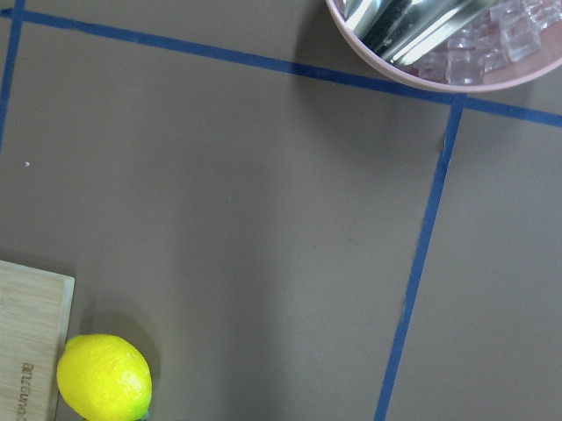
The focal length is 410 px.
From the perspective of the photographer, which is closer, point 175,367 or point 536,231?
point 536,231

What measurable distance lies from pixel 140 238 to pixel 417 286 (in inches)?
10.17

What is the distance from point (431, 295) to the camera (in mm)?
368

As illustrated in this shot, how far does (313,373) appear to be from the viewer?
1.249 feet

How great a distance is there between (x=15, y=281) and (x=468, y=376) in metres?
0.429

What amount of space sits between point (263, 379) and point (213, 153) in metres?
0.217

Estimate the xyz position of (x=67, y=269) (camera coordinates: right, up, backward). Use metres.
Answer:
(-0.204, -0.058, -0.385)

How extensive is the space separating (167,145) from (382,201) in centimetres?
20.1

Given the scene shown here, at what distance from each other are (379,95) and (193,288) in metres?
0.244

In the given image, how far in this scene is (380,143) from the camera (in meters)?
0.360

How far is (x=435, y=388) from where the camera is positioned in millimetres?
375

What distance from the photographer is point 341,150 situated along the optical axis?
362 mm

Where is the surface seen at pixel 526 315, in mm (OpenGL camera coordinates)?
(220, -96, -365)

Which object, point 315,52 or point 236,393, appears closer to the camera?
point 315,52

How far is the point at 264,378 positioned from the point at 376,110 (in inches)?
10.53

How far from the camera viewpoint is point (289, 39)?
1.170 feet

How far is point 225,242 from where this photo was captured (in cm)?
37.5

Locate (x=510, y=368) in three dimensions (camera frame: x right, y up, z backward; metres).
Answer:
(0.209, -0.146, -0.370)

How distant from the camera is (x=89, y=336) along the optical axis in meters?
0.361

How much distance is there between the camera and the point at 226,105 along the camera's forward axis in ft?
1.196
